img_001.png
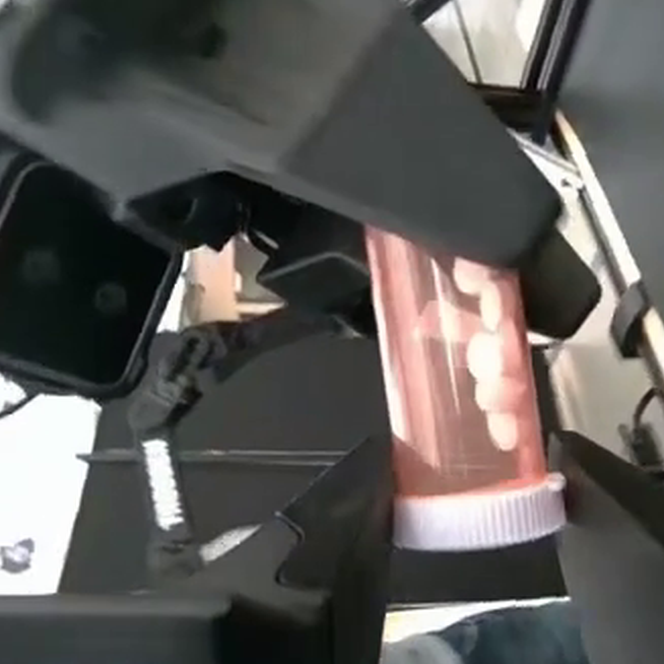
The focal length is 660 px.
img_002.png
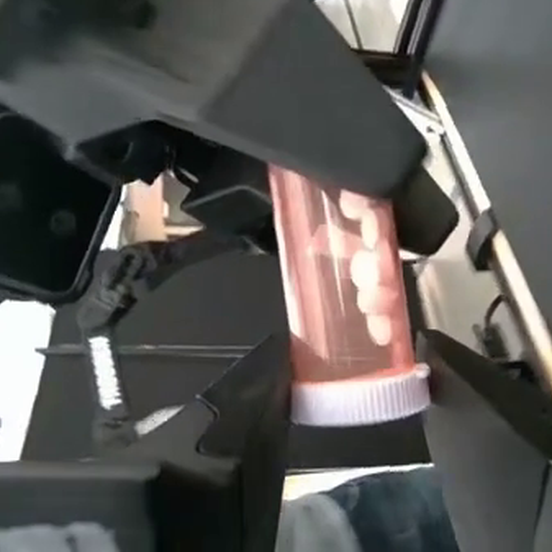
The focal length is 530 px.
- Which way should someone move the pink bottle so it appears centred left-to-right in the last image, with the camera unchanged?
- left
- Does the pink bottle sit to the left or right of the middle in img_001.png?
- right
